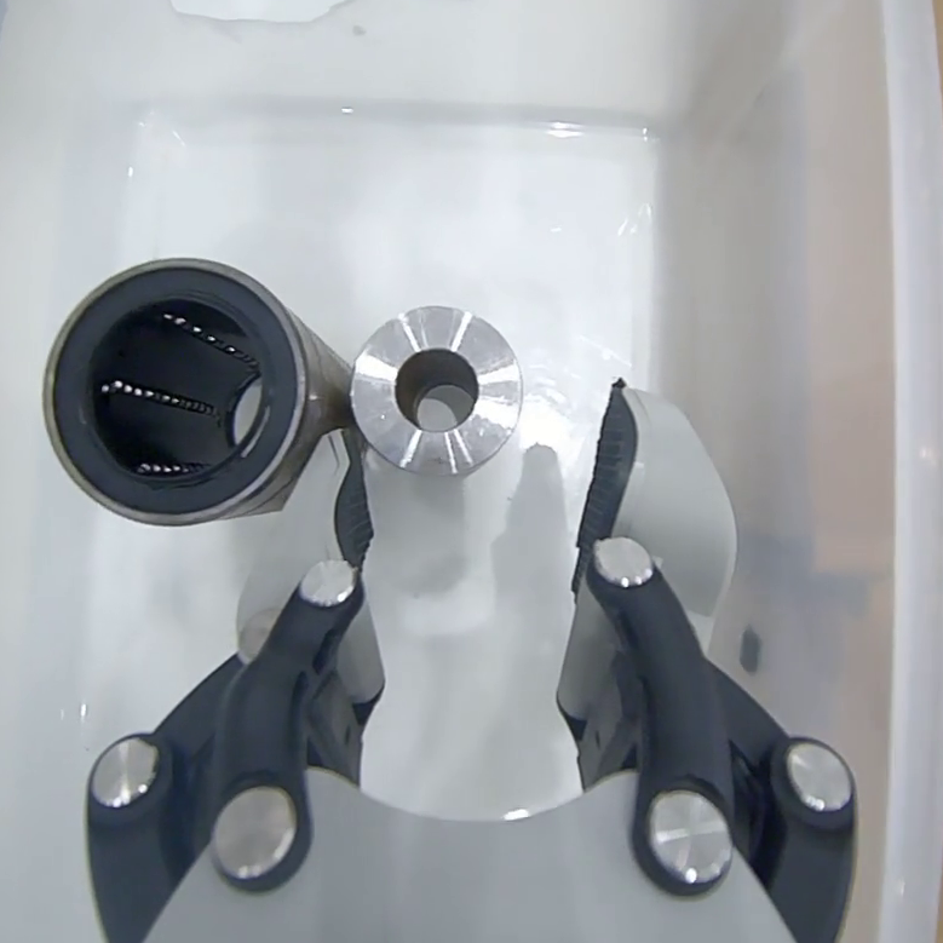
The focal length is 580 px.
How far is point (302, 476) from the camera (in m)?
0.112
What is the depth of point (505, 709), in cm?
17.5
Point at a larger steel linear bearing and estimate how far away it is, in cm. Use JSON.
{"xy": [182, 391], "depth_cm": 14.3}
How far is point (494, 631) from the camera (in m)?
0.176
